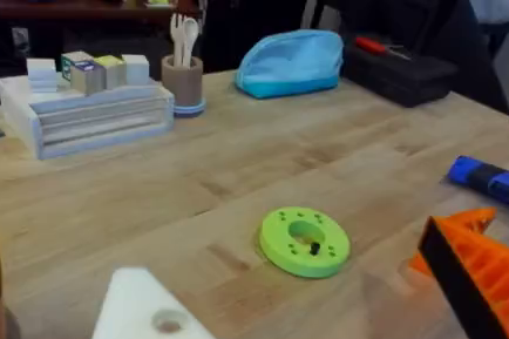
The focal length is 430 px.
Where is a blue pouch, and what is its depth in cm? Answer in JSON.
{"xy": [291, 63], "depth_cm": 72.7}
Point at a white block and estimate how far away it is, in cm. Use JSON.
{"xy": [137, 65], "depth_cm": 54.5}
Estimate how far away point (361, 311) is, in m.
0.38
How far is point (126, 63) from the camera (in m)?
0.54
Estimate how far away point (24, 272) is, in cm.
35.5
